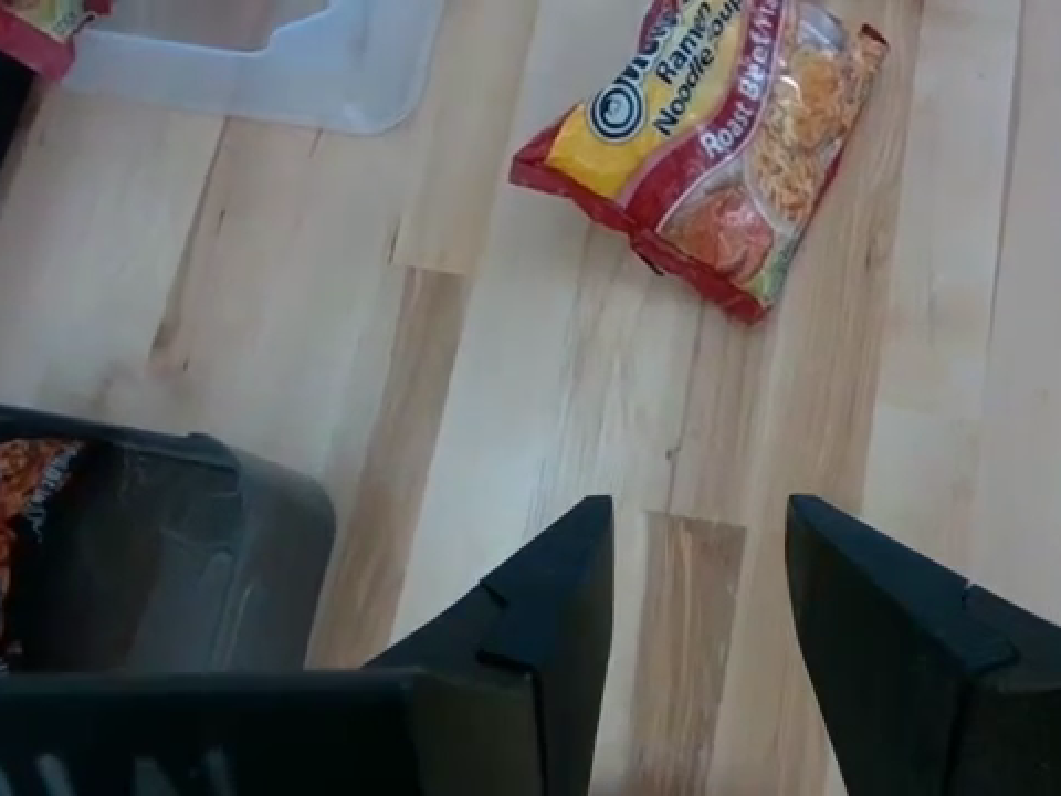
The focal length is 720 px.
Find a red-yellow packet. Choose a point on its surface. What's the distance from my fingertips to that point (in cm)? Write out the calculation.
Where the fingertips would meet: pixel (697, 531), depth ≈ 11.0 cm
Red-yellow packet: pixel (708, 135), depth ≈ 27.2 cm
Ahead = object depth - fingertip depth = 27.2 - 11.0 = 16.2 cm
Right of the fingertips ≈ 1.9 cm
Down from the fingertips ≈ -12.2 cm
Distance = √(ahead² + right² + down²) = √(16.2² + 1.9² + (-12.2)²) = 20.4 cm
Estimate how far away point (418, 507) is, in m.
0.291
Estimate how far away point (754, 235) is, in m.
0.282
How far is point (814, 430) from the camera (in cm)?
29.2
